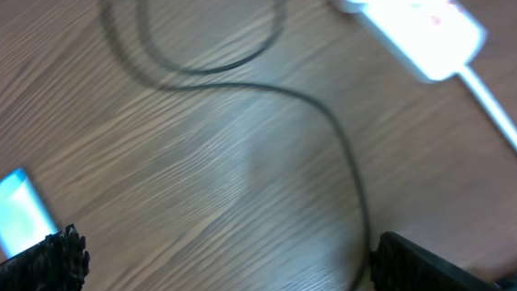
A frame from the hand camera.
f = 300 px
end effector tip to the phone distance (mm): 396
